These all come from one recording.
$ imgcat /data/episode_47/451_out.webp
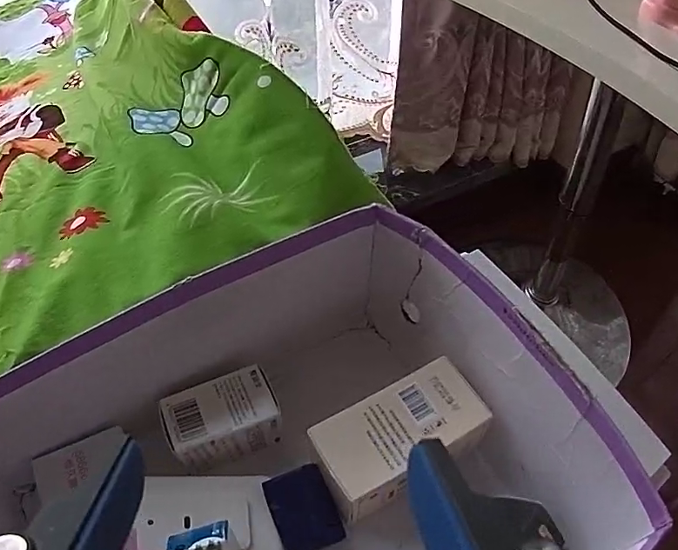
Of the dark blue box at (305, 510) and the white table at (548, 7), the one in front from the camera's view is the dark blue box.
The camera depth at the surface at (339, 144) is 351 mm.
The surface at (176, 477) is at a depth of 300 mm.
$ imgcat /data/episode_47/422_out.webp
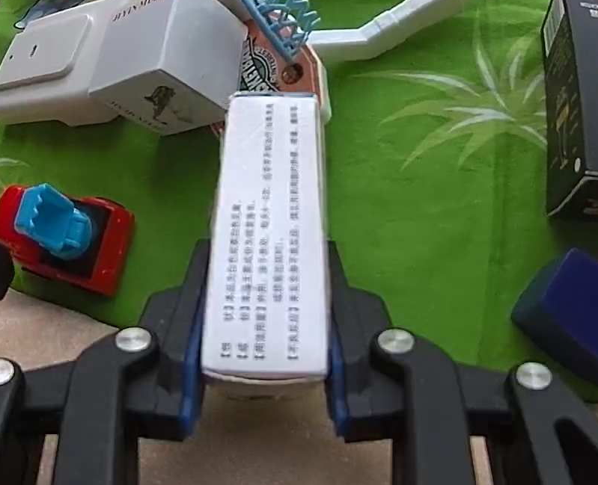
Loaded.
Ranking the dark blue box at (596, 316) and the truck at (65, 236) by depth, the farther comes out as the truck.
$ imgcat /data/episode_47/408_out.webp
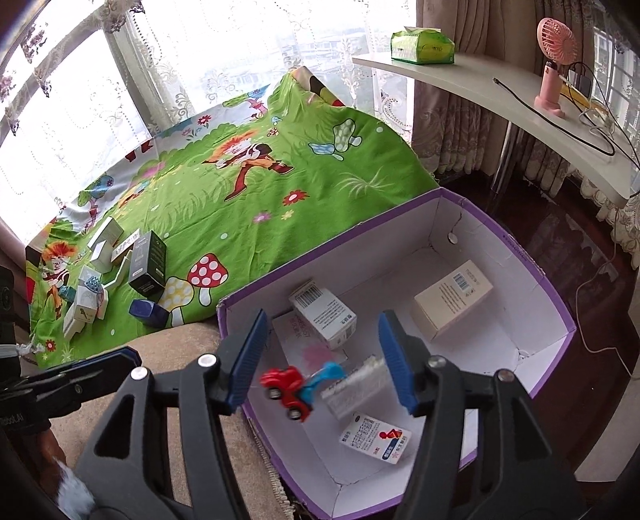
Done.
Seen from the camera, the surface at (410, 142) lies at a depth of 925 mm.
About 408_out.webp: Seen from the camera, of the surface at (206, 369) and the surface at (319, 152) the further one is the surface at (319, 152).
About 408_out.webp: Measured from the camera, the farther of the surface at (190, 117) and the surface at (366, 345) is the surface at (190, 117).
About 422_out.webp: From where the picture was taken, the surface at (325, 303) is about 90 mm away.
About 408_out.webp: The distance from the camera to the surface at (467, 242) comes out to 285 mm.
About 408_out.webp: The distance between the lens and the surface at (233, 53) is 509 mm.
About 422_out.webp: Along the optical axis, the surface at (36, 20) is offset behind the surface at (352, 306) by 102 mm.
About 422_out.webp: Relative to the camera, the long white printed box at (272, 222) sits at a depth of 97 mm.
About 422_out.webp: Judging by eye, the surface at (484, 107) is 159 mm from the camera.
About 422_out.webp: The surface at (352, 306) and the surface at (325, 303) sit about 9 mm from each other.
